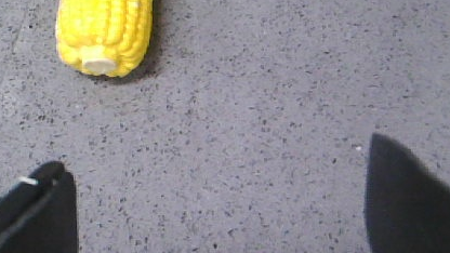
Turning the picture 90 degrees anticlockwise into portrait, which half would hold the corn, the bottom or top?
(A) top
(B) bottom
B
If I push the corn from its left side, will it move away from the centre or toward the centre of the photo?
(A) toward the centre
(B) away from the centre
A
